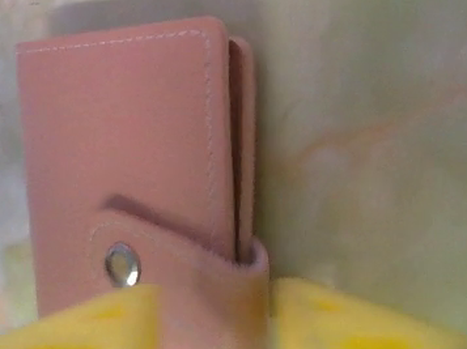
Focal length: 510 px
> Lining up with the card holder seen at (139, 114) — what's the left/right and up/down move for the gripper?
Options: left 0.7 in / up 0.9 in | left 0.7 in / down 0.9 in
left 0.7 in / up 0.9 in
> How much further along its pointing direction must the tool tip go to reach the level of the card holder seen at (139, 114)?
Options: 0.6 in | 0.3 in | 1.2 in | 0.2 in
1.2 in
